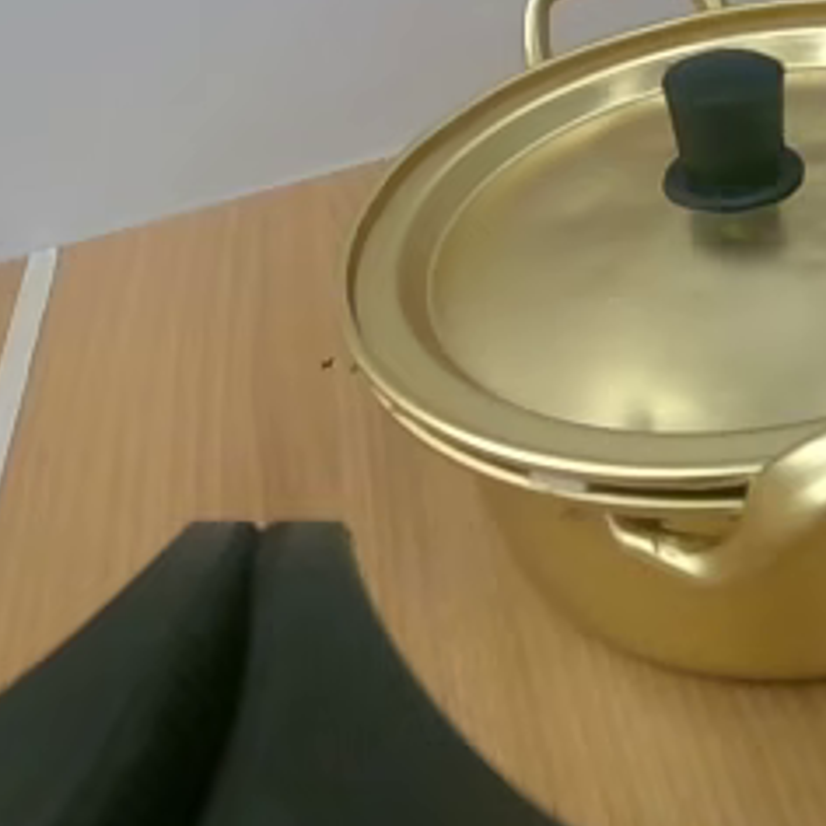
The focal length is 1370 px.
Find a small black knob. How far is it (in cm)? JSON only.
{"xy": [722, 92], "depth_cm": 25.7}
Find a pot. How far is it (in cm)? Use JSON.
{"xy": [778, 302], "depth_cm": 24.0}
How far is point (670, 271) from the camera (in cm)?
25.5
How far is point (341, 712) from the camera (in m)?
0.086
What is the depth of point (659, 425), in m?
0.230
